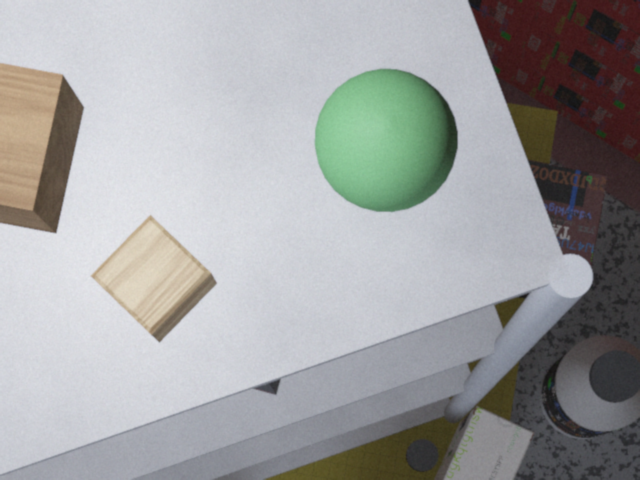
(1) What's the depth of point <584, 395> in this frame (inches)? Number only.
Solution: 41.6
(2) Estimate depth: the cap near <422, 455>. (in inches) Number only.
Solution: 46.1
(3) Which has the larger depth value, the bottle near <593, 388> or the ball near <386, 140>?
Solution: bottle
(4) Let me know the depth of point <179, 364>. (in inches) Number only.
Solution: 21.1
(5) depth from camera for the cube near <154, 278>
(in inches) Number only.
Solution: 20.3
